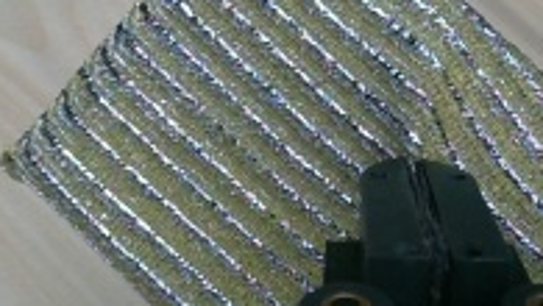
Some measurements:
The spot at pixel (466, 237) appears at a camera distance of 8.0 centimetres.
The spot at pixel (48, 79) sits deeper in the scene than the spot at pixel (371, 221), by 15.0 centimetres.
Between the spot at pixel (59, 48) and the spot at pixel (433, 268), the one more in the foreground is the spot at pixel (433, 268).
